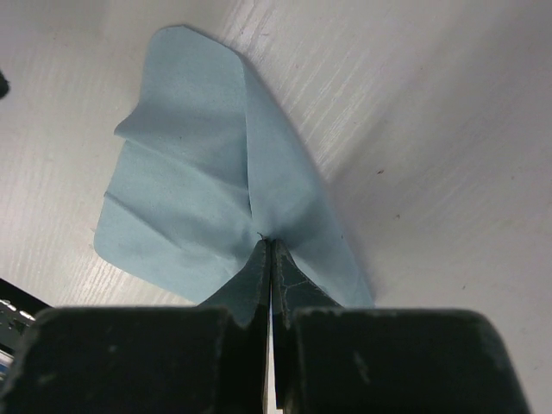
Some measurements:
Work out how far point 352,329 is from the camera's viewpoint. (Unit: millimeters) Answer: about 33 mm
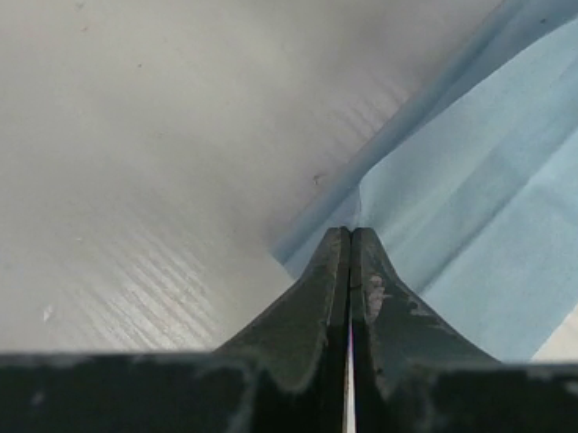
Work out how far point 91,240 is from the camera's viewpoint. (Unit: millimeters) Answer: about 174 mm
